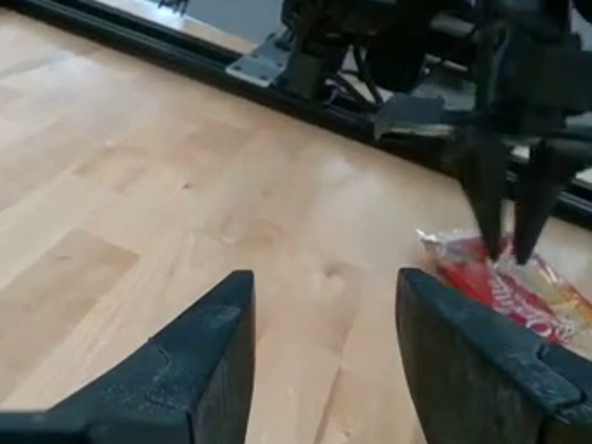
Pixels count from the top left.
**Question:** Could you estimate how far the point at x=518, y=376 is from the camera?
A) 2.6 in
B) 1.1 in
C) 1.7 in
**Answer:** A

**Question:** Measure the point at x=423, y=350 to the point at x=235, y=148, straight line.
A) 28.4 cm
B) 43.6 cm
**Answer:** B

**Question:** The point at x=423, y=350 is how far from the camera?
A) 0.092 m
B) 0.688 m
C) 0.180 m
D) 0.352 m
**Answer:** A

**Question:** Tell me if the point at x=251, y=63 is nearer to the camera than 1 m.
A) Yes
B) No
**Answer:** A

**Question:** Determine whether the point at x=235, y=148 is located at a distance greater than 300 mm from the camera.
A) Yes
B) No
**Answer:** A

